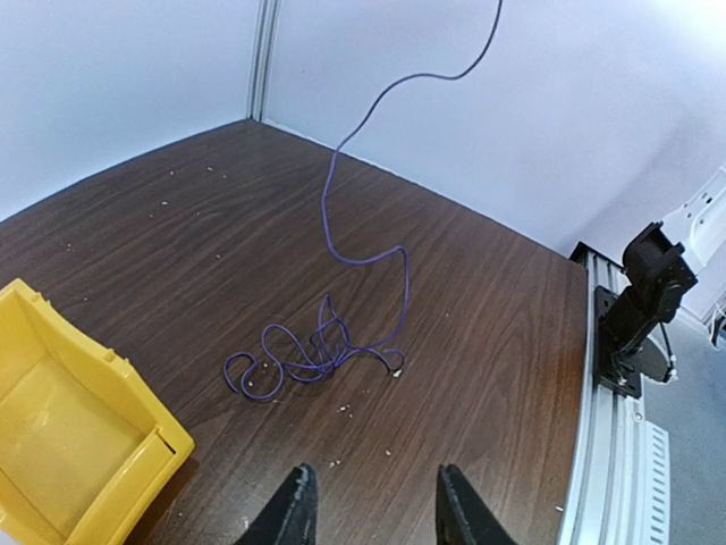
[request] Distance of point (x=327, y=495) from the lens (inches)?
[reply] approximately 9.1 inches
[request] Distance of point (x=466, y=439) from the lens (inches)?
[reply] approximately 11.3 inches
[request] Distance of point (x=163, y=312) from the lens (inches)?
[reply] approximately 12.3 inches
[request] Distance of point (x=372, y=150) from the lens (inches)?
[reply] approximately 27.0 inches
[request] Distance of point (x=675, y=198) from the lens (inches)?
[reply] approximately 18.7 inches
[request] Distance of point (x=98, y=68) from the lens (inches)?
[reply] approximately 15.4 inches
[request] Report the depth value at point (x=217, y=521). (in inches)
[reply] approximately 7.8 inches
